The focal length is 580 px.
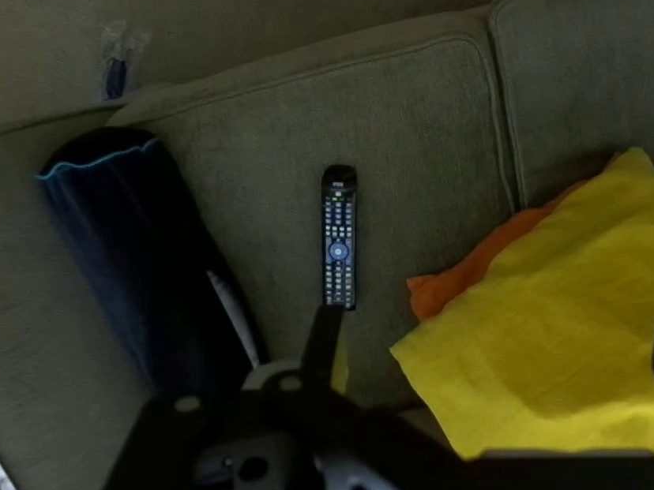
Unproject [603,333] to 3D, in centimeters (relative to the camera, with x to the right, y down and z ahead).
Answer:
(27.1, 8.7, 54.2)

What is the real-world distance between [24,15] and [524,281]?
3.949 feet

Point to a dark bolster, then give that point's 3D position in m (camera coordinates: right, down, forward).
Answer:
(139, 261), at (-0.239, 0.022, 0.781)

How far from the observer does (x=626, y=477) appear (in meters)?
0.086

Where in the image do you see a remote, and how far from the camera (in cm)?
[338,239], 82.3 cm

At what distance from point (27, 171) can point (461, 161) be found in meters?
0.558

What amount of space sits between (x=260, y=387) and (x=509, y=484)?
0.056 metres

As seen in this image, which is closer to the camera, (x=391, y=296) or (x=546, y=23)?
(x=546, y=23)

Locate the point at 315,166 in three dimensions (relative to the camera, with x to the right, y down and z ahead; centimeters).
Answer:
(-1.4, -10.9, 80.9)

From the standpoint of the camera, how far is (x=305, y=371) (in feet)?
0.397

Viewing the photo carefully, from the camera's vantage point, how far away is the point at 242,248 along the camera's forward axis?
87.7 centimetres

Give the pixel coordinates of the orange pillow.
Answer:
(460, 277)

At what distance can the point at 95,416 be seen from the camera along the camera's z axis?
0.813 meters

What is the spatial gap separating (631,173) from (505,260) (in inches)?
6.93

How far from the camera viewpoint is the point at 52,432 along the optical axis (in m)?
0.785

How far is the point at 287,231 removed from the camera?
853mm

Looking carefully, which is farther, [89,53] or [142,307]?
[89,53]

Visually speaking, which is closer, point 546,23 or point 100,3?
point 546,23

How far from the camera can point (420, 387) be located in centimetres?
70.2

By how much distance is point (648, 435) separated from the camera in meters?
0.498
